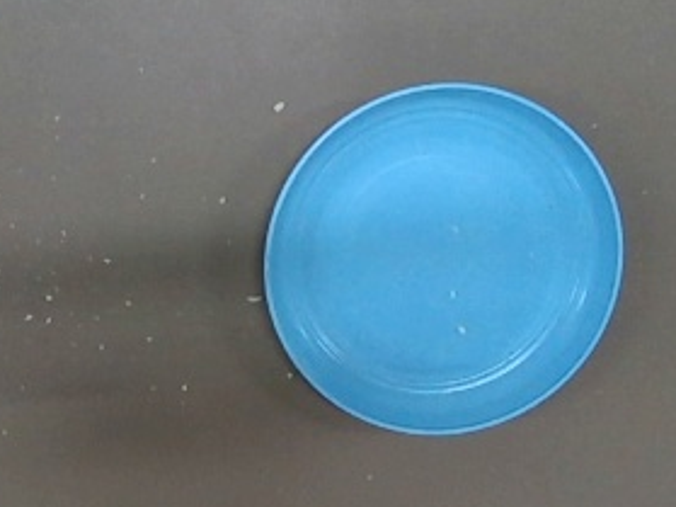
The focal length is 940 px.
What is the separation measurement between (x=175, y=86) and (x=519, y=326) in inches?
9.50

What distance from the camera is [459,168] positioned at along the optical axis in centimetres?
54.2

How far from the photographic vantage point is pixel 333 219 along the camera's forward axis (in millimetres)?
537

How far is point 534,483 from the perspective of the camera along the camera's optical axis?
59.3cm

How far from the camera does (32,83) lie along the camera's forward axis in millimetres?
507

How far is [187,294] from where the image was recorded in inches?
21.37

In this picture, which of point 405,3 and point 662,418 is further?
point 662,418

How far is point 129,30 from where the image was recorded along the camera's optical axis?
509 mm

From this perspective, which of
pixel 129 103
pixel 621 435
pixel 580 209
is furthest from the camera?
pixel 621 435

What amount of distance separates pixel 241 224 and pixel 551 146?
0.177m

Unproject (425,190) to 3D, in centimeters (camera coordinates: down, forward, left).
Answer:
(-3.5, 54.2, -4.8)

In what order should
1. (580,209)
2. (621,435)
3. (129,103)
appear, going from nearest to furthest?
1. (129,103)
2. (580,209)
3. (621,435)

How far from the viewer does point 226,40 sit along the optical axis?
51.7 centimetres

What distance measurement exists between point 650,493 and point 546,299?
14.6 centimetres

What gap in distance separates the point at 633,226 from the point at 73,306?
32.7 cm

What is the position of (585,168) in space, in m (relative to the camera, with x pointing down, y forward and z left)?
(-0.046, 0.538, -0.133)

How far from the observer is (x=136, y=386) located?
54.9 centimetres

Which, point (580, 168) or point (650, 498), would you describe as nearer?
point (580, 168)

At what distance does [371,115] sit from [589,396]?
21.8cm

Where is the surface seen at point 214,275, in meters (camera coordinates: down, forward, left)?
(0.013, 0.542, 0.072)

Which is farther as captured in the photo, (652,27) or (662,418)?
(662,418)

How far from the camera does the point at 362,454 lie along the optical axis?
1.891 ft

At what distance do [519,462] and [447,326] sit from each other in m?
0.101
